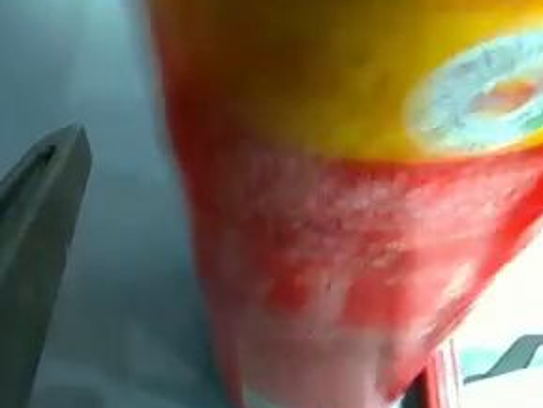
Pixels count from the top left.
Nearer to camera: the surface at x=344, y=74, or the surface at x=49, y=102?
The surface at x=344, y=74

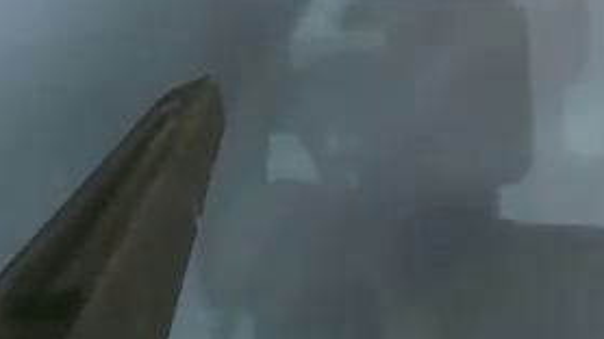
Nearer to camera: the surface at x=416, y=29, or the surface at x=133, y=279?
The surface at x=133, y=279

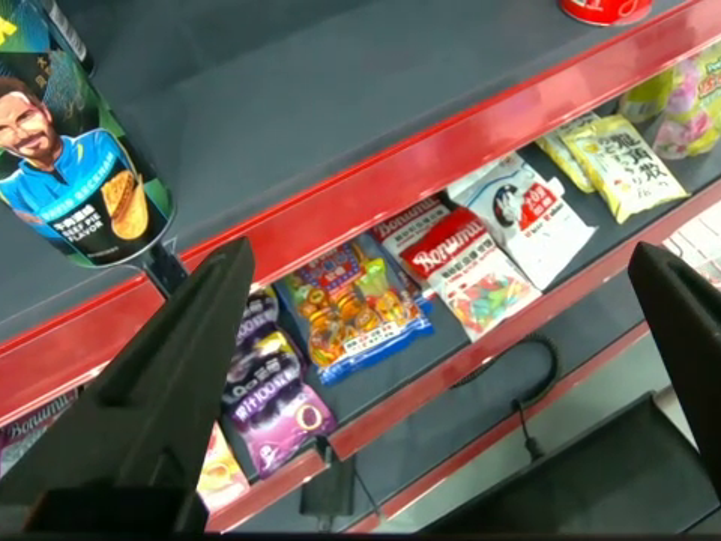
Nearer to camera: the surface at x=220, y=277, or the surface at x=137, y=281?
The surface at x=220, y=277

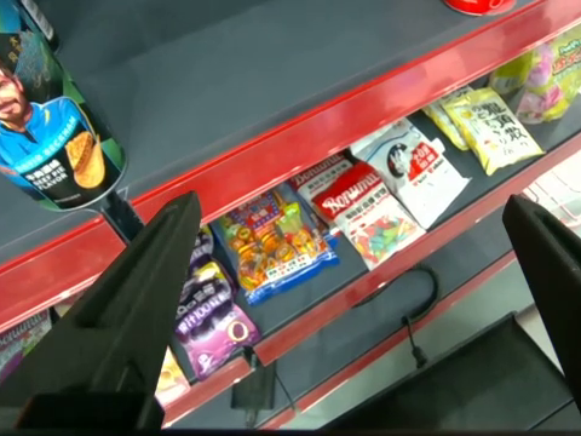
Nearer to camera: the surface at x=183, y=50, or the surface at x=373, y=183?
The surface at x=183, y=50

